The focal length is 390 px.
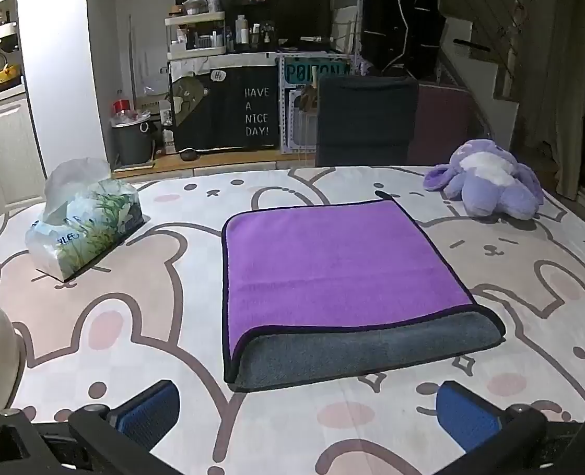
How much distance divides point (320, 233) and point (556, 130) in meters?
3.014

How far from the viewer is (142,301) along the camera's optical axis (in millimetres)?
441

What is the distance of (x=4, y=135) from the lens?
1859mm

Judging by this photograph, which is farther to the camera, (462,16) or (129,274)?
(462,16)

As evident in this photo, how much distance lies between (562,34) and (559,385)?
10.654 feet

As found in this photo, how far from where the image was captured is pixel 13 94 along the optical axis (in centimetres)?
175.2

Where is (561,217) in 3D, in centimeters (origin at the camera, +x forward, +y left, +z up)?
(65.1, -53.7, 6.0)

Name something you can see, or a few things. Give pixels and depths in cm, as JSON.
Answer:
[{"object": "table", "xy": [110, 330], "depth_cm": 40.0}, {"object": "tissue pack", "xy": [84, 226], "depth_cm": 48.4}, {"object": "purple plush toy", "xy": [487, 184], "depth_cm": 60.5}, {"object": "purple towel", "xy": [335, 262], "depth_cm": 50.0}, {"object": "dark chair", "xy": [366, 121], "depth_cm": 135.7}]

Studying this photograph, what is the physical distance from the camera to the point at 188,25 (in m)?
1.942

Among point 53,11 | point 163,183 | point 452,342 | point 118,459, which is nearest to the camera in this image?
point 118,459

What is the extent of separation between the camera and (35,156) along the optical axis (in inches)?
78.36

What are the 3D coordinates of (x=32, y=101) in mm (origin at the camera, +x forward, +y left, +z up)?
(1795, 1494, 848)

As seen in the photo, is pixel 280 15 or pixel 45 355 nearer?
pixel 45 355

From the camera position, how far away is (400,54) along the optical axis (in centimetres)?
197.3

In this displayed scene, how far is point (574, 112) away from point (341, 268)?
3.018m

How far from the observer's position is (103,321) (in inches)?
16.22

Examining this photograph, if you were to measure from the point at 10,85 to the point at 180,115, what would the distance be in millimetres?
1116

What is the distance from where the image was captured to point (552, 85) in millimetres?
2499
